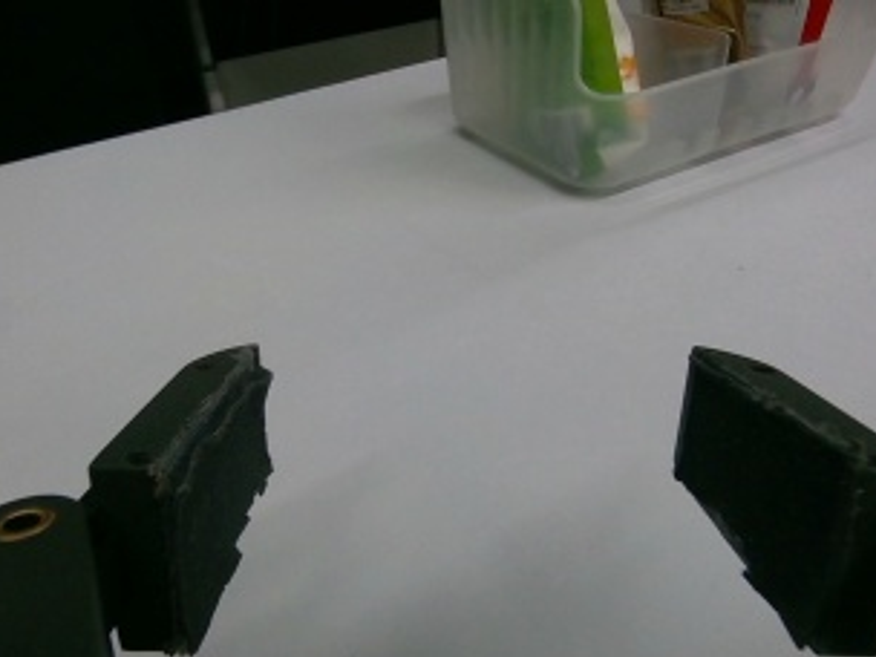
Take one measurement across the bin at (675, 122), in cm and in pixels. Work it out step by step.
Actual size ≈ 23.6 cm
Edges: (450, 96), (854, 96)
Size in the image = 854 - 450 = 404 px
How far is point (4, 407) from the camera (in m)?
0.214
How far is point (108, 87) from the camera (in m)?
1.296
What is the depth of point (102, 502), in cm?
6.8
